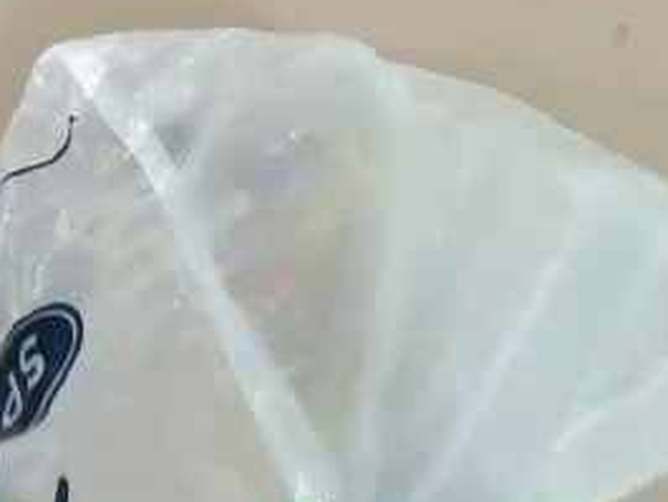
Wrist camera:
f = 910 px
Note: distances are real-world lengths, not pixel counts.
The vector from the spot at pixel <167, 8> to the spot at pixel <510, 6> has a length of 6.7 inches.
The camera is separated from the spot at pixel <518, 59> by 17.9 inches.
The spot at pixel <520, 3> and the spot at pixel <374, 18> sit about 3.1 inches from each other.
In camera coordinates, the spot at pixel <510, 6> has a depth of 17.6 inches.
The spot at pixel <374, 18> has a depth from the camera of 17.0 inches.
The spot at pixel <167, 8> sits 15.9 inches from the camera.
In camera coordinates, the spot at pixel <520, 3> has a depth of 17.6 inches.
